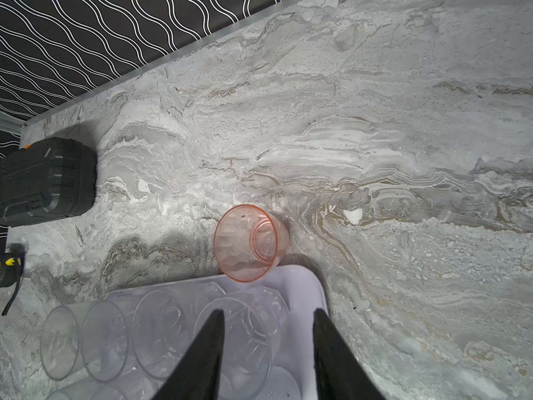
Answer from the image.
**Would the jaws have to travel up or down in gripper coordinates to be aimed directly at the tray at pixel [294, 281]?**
down

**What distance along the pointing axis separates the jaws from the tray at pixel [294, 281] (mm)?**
142

